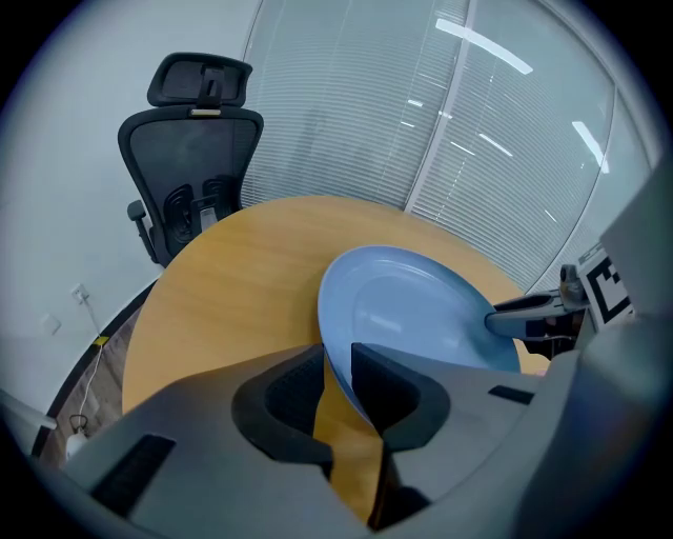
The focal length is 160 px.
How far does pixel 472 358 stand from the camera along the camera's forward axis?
14.8 centimetres

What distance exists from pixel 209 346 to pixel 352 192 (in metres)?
0.839

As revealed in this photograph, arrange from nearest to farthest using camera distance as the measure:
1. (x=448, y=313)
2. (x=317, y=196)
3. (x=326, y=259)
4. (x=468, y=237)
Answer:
1. (x=448, y=313)
2. (x=326, y=259)
3. (x=317, y=196)
4. (x=468, y=237)

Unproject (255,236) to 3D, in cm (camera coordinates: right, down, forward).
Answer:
(-14.7, -5.9, 26.4)

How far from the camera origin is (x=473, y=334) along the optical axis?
160 mm

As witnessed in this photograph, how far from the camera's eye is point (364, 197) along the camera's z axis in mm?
779

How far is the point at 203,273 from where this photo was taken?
6.93 inches

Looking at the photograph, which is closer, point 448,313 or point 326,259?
point 448,313

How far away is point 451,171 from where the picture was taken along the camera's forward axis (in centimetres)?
58.6

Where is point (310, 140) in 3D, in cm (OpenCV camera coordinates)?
(-13.5, -65.2, 67.4)

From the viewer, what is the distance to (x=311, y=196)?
1.699ft

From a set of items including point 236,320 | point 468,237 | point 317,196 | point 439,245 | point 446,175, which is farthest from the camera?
point 468,237

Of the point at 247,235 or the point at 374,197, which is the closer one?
the point at 247,235

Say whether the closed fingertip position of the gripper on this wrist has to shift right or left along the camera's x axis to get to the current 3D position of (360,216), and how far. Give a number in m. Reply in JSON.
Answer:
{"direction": "right", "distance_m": 0.061}

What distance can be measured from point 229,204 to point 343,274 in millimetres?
781

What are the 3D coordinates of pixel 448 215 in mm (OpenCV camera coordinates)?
(575, -279, 706)

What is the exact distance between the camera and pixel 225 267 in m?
0.194

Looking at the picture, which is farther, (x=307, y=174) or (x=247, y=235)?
(x=307, y=174)

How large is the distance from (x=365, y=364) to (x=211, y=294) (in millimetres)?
182

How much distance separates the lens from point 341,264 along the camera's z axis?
0.160 m

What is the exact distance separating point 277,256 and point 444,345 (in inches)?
10.09

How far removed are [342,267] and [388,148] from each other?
756mm

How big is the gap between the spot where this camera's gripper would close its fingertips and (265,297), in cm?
11.6

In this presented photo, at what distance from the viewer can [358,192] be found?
772mm

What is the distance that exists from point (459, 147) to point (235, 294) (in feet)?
3.140

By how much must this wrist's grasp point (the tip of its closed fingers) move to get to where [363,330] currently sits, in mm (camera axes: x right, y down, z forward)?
(16, 4, 34)
